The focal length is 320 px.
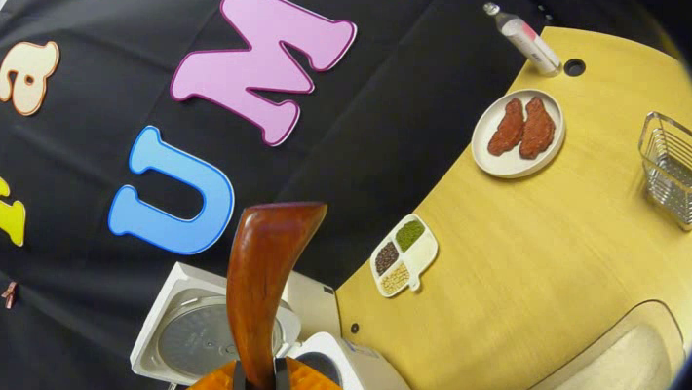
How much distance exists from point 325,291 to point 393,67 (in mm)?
617

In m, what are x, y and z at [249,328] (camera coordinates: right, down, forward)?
(-0.033, 0.054, 0.099)

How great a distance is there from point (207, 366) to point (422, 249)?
1.490ft

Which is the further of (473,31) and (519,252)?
(473,31)

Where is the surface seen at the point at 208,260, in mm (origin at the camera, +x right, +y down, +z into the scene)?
(-338, 186, 708)

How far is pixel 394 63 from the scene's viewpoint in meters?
0.648

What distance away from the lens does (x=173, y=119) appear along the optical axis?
59.2 centimetres

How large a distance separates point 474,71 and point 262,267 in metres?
0.779

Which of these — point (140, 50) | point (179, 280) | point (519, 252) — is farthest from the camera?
point (140, 50)

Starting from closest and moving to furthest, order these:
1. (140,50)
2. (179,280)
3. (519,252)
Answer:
(179,280), (519,252), (140,50)

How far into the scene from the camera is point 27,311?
19.55 inches

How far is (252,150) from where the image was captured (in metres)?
0.662

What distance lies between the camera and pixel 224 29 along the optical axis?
1.800 feet

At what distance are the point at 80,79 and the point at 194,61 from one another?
0.299 m

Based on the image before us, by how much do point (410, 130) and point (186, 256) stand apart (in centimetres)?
64.4

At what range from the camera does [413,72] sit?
66.1 cm

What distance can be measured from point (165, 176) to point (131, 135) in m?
0.142

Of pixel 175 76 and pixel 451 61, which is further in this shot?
pixel 451 61

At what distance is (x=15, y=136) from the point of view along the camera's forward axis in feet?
1.518

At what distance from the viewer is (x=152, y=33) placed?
0.509 m

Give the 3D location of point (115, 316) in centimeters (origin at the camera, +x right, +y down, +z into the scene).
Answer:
(-59.4, 36.7, 60.3)

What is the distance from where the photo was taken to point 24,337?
0.476 meters
